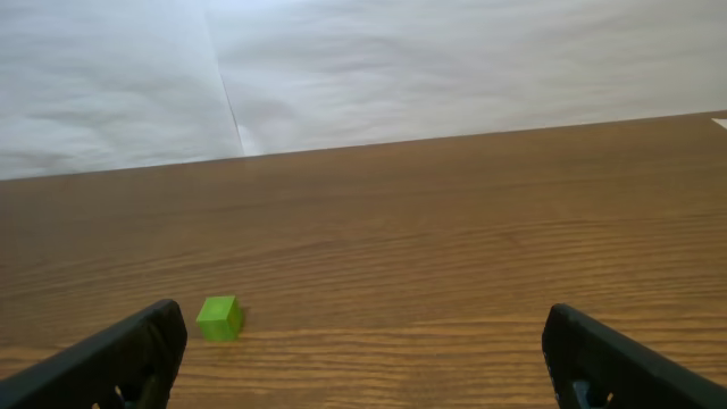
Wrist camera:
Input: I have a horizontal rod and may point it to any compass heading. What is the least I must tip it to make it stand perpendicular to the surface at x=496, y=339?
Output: 90 degrees
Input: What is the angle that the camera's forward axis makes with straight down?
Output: 58 degrees
